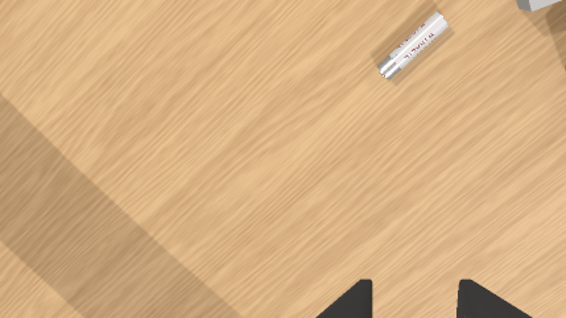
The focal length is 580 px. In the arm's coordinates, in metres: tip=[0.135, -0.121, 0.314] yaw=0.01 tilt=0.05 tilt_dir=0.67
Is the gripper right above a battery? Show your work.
Battery: at (413, 45)
Spot straight below the gripper: (368, 87)
Error right in the image ≈ 0.024 m
Error up in the image ≈ 0.025 m
Image right, in the arm's axes = (cos(yaw), sin(yaw)) = (cos(0.01), sin(0.01)) = (1.000, 0.010)
Image up, in the arm's axes = (-sin(yaw), cos(yaw)) = (-0.010, 1.000)
Move = error right · image right + error up · image up = 0.024 · (1.000, 0.010) + 0.025 · (-0.010, 1.000) = (0.024, 0.025) m
Target = tip + move = (0.135, -0.121) + (0.024, 0.025) = (0.159, -0.096) m
Length of the move = √(0.024² + 0.025²) = 0.035 m
Lined up (within 0.02 m)? 0.035 ≥ 0.02, so no
